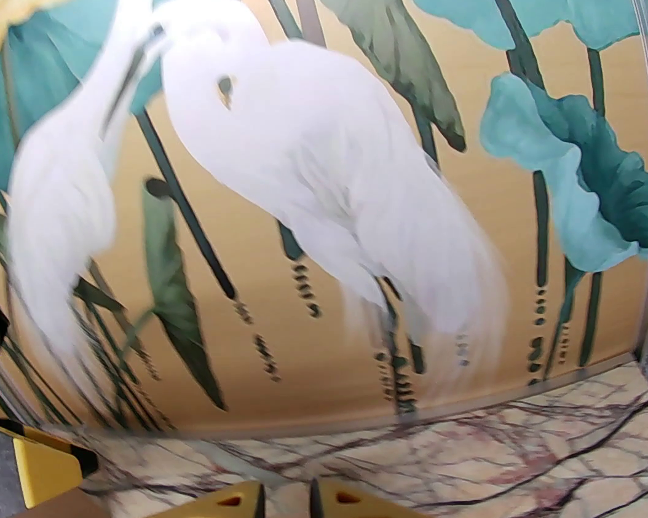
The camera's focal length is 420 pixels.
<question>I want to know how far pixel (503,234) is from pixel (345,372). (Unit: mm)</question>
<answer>266 millimeters.</answer>
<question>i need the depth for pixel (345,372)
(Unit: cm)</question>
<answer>53.3 centimeters.</answer>
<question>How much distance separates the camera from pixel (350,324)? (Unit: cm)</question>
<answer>49.7 centimeters.</answer>
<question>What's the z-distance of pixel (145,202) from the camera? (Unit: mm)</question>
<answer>444 millimeters.</answer>
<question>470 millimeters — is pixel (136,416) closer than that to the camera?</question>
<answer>No.</answer>
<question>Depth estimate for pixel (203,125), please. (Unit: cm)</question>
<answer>40.0 centimeters.</answer>
